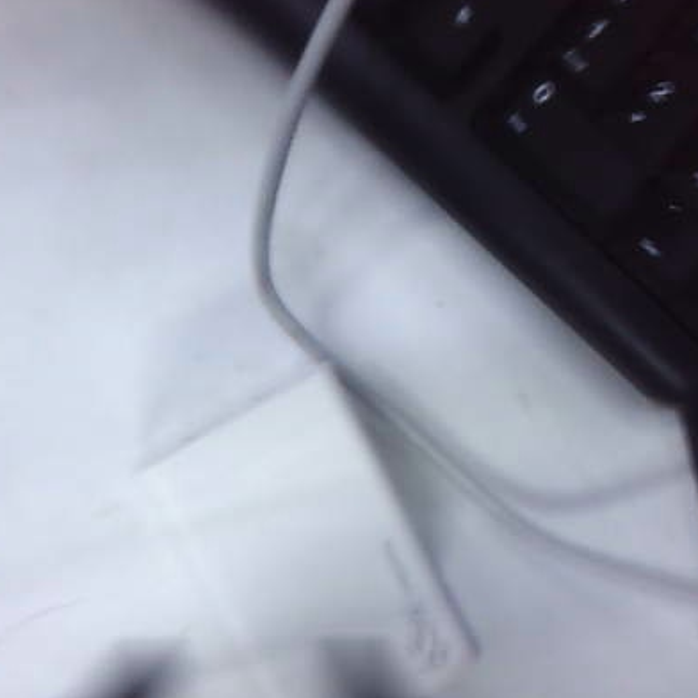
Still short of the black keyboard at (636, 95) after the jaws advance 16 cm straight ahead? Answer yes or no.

no

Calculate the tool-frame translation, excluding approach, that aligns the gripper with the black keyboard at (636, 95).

7.4 cm to the right, 3.3 cm up

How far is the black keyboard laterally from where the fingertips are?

7.4 cm to the right

